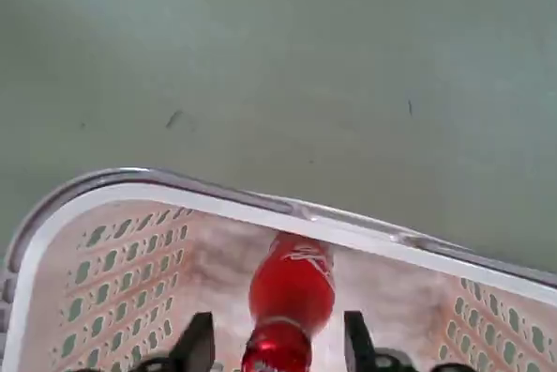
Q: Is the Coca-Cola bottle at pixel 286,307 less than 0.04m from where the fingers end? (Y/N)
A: Y
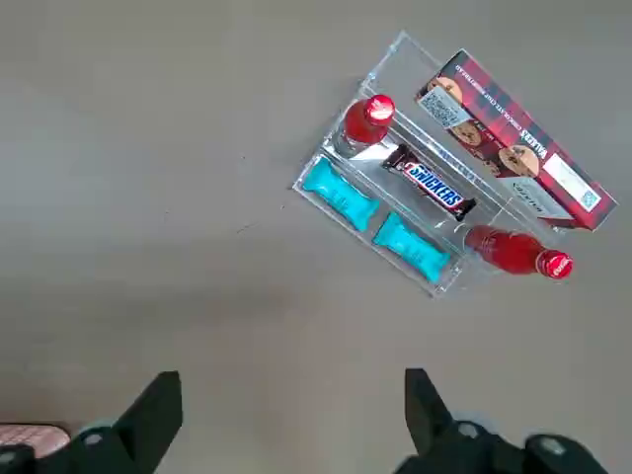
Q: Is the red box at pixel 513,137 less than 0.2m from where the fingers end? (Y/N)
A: N
